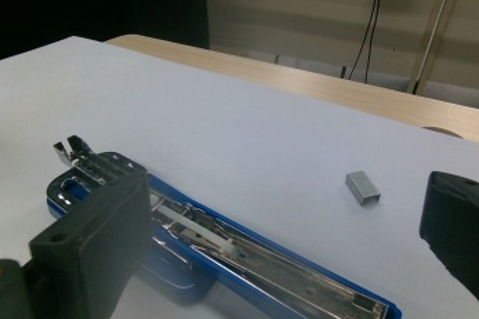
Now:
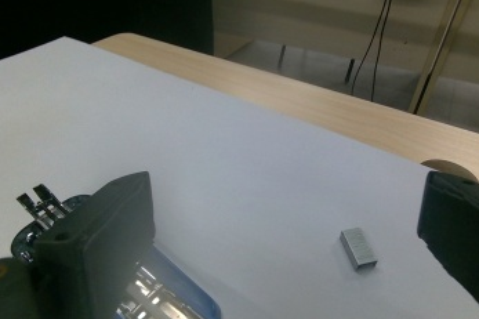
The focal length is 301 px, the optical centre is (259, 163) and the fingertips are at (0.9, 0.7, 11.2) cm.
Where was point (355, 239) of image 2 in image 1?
[360, 179]
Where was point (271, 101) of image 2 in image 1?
[272, 85]
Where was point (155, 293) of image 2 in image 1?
[187, 212]
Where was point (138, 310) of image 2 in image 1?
[174, 224]
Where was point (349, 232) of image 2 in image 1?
[354, 174]
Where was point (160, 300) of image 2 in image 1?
[194, 217]
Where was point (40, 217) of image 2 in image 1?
[74, 164]
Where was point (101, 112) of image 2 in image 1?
[116, 93]
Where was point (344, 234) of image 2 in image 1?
[349, 175]
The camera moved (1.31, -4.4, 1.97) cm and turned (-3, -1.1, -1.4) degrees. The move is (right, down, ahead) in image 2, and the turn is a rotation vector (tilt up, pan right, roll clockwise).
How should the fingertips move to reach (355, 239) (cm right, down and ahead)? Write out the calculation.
Same point in image 1: (360, 179)
Lens distortion: small
Corrected for the turn = (360, 179) rotated by (3, 1.1, 1.4) degrees = (366, 166)
Parallax in y = 166 − 239 = -73 px
Pixels from centre = 166 − 163 = 3 px
Depth = (focal length × move down − pixels from centre × move ahead) / parallax = (301 × (-4.4) − 3 × 1.97) / (-73) = (-1324.4 − 5.91) / (-73) = -1330.31 / (-73) = 18.2 cm
Right of the camera = (x − centre x) × depth / focal length = (355 − 259) × 18.2 / 301 = 5.8 cm
Down from the camera = (y − centre y) × depth / focal length = (239 − 163) × 18.2 / 301 = 4.6 cm
Offset = (right, down, depth) − fingertips = (5.8, 4.6, 18.2) − (0.9, 0.7, 11.2) = (4.9, 3.9, 7.0) cm
Between the fingers? no
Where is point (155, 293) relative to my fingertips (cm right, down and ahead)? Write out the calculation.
Same point in image 1: (187, 212)
Lens distortion: small
Corrected for the turn = (187, 212) rotated by (3, 1.1, 1.4) degrees = (193, 194)
Parallax in y = 194 − 293 = -99 px
Pixels from centre = 194 − 163 = 31 px
Depth = (focal length × move down − pixels from centre × move ahead) / parallax = (301 × (-4.4) − 31 × 1.97) / (-99) = (-1324.4 − 61.07) / (-99) = -1385.47 / (-99) = 14.0 cm
Right of the camera = (x − centre x) × depth / focal length = (155 − 259) × 14.0 / 301 = -4.8 cm
Down from the camera = (y − centre y) × depth / focal length = (293 − 163) × 14.0 / 301 = 6.0 cm
Offset = (right, down, depth) − fingertips = (-4.8, 6.0, 14.0) − (0.9, 0.7, 11.2) = (-5.7, 5.3, 2.8) cm
Between the fingers? no
